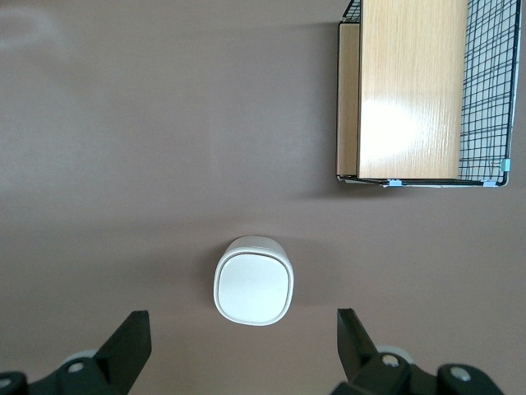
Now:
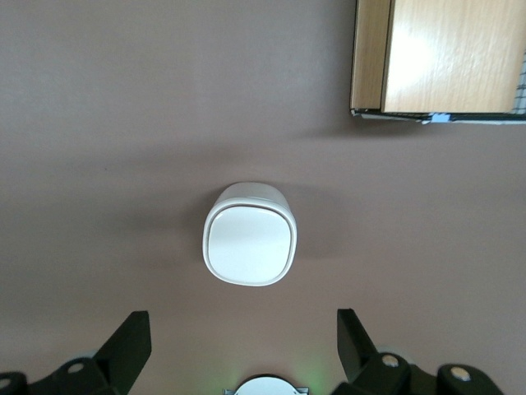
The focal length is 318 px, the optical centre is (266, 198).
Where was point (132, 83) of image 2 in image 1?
[160, 155]
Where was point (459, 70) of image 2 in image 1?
[413, 147]
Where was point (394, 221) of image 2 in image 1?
[380, 271]
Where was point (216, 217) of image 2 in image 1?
[225, 264]
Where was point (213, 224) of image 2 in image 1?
[222, 269]
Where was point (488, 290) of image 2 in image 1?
[473, 337]
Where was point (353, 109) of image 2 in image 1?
[339, 176]
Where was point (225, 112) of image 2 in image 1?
[234, 178]
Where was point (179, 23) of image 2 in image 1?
[200, 110]
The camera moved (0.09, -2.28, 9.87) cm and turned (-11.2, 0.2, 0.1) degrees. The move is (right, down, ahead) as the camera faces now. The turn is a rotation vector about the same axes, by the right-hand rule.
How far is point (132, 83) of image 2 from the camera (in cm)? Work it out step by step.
Same point in image 1: (160, 155)
Lens distortion: small
Corrected for the turn = (160, 155) rotated by (11.2, -0.2, -0.1) degrees = (154, 89)
Shift in x = 154 − 132 = 22 px
Pixels from centre = 154 − 266 = -112 px
Depth = (focal length × move right − pixels from centre × move ahead) / shift = (318 × 0.09 − (-112) × 9.87) / 22 = (28.62 − (-1105.44)) / 22 = 1134.06 / 22 = 51.5 cm
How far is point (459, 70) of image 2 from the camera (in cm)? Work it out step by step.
Same point in image 1: (413, 147)
Lens distortion: small
Corrected for the turn = (413, 147) rotated by (11.2, -0.2, -0.1) degrees = (419, 80)
Shift in x = 419 − 459 = -40 px
Pixels from centre = 419 − 266 = 153 px
Depth = (focal length × move right − pixels from centre × move ahead) / shift = (318 × 0.09 − 153 × 9.87) / (-40) = (28.62 − 1510.11) / (-40) = -1481.49 / (-40) = 37.0 cm
